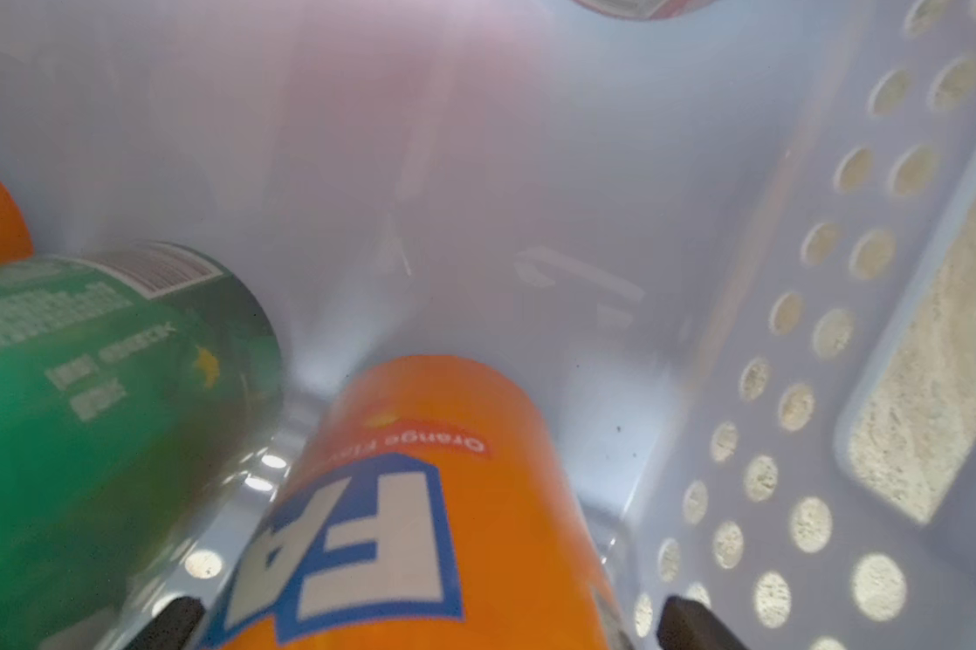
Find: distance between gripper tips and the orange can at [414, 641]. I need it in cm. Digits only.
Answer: 4.2
